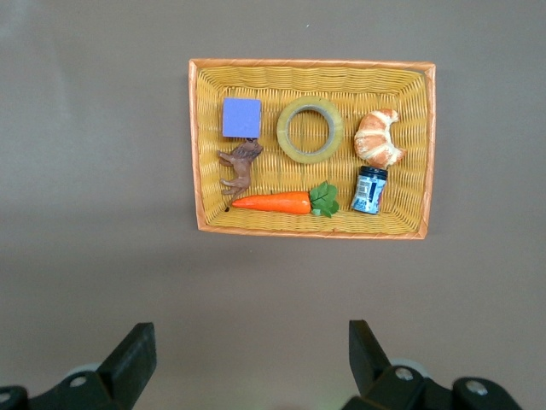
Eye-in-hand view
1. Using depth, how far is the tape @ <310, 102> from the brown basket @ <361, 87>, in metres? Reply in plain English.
The distance from the tape @ <310, 102> to the brown basket @ <361, 87> is 0.097 metres.
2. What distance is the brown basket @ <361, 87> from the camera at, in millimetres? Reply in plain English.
The z-distance from the camera to the brown basket @ <361, 87> is 561 millimetres.
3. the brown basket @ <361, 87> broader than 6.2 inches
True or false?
True
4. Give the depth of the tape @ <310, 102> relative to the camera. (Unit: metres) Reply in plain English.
The z-distance from the camera to the tape @ <310, 102> is 0.542 metres.
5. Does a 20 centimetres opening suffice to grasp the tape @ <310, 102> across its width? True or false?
True
